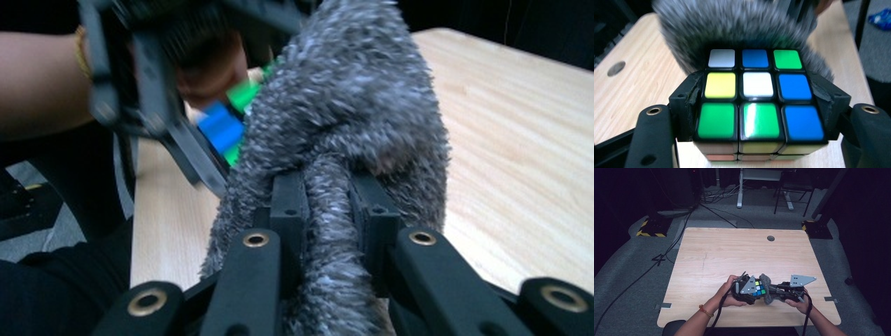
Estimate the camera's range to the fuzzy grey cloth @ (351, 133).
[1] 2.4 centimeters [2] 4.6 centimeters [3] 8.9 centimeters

3

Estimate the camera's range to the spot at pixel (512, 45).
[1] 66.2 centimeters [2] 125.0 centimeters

2

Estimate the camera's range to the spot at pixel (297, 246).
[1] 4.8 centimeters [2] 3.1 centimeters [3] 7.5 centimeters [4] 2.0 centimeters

3

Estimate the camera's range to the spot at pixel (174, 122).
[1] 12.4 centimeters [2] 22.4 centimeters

1

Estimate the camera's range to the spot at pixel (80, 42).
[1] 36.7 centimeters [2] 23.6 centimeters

2

